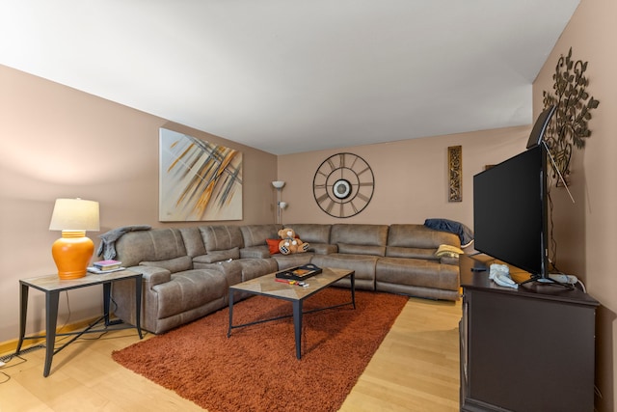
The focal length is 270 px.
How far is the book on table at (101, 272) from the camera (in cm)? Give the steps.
Endpoints: (87, 268), (126, 269)
True size ≈ 33.5 cm
Size in the image = √((126 - 87)² + (269 - 268)²) = 39 px
Distance = focal length · true size / size in the image = 270 · 33.5 / 39 = 231.9 cm
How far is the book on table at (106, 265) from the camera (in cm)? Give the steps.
Endpoints: (92, 266), (121, 263)
True size ≈ 25.7 cm
Size in the image = √((121 - 92)² + (266 - 263)²) = 29 px
Distance = focal length · true size / size in the image = 270 · 25.7 / 29 = 239.3 cm
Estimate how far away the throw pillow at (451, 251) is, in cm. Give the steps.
Endpoints: (436, 251), (464, 252)
True size ≈ 36.8 cm
Size in the image = √((464 - 436)² + (252 - 251)²) = 28 px
Distance = focal length · true size / size in the image = 270 · 36.8 / 28 = 354.9 cm
